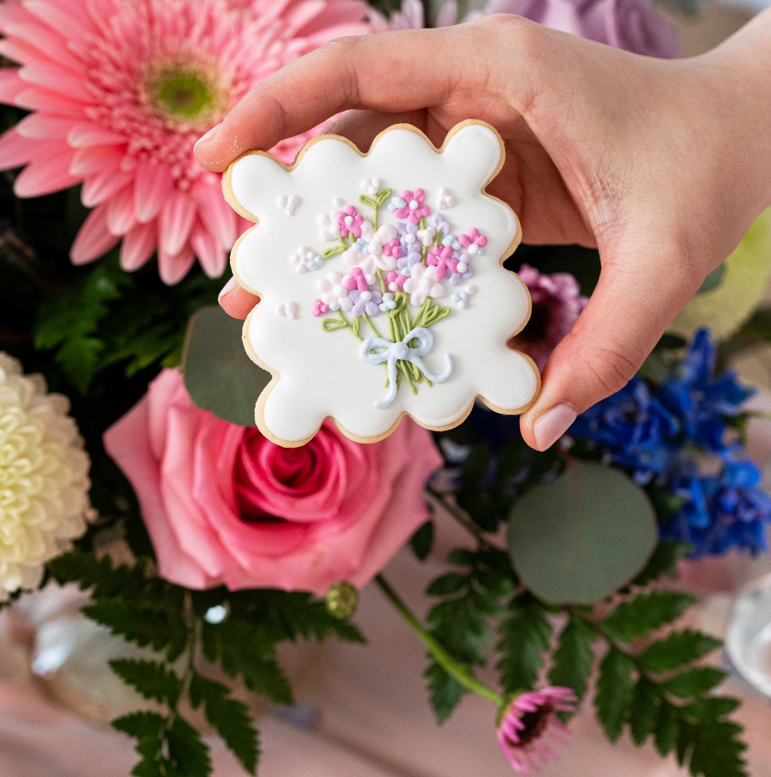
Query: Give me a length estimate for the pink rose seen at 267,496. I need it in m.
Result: 0.087m.
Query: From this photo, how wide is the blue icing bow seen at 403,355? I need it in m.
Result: 0.021m.
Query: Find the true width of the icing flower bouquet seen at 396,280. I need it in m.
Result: 0.042m.
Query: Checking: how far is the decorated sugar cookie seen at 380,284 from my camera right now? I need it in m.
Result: 0.269m.
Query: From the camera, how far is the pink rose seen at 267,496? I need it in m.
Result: 0.291m.
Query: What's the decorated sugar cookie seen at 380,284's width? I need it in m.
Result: 0.071m.
